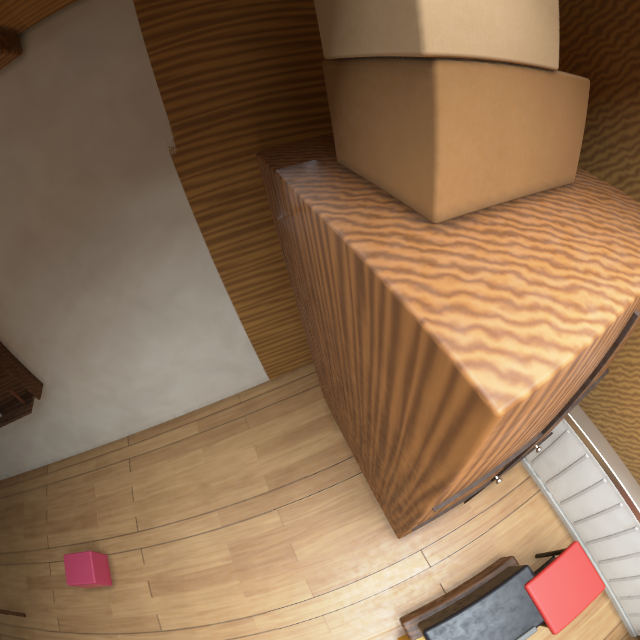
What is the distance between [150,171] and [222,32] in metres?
0.78

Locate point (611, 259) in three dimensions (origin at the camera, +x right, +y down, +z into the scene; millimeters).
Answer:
(617, -128, 482)

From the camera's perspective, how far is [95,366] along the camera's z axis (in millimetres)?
1949

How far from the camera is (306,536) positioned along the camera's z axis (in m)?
1.85

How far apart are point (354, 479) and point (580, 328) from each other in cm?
203.6

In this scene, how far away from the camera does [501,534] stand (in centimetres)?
159.6

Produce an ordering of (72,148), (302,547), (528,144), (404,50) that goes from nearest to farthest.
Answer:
(404,50) < (528,144) < (72,148) < (302,547)

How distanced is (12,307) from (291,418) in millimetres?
2217

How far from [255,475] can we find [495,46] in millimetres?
2596

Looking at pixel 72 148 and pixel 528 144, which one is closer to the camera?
pixel 528 144

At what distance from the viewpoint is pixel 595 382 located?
3.110ft

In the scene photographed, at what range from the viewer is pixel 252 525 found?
6.356ft

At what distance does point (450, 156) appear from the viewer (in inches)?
20.49

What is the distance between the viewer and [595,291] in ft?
1.43

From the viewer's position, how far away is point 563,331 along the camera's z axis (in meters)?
0.40

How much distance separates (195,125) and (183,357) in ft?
5.23

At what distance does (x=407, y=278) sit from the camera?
526 mm

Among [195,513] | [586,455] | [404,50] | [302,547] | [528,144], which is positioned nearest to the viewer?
[404,50]

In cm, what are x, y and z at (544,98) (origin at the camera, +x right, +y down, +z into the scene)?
(50.8, -50.1, 48.6)

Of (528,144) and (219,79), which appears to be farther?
(219,79)

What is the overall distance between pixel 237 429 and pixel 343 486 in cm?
98.3

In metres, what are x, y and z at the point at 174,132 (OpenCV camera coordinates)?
(-0.711, -0.917, 1.292)

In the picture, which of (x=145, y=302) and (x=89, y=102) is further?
(x=145, y=302)
